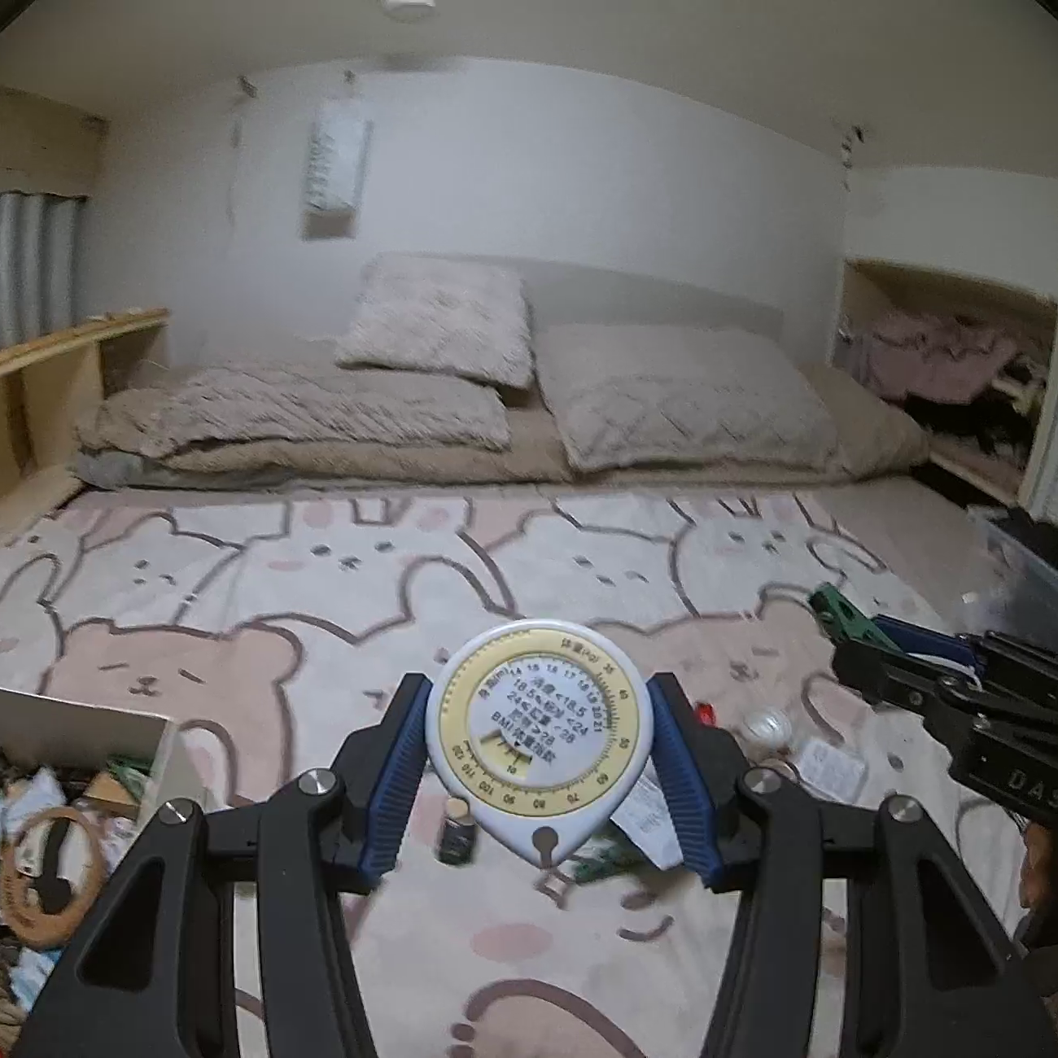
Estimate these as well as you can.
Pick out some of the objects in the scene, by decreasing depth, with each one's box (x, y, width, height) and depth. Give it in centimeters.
beige pillow: [800, 364, 129, 115], 100.9 cm
beige pillow: [536, 325, 301, 147], 91.0 cm
beige pillow: [335, 255, 198, 133], 90.0 cm
folded beige blanket: [77, 365, 432, 93], 72.0 cm

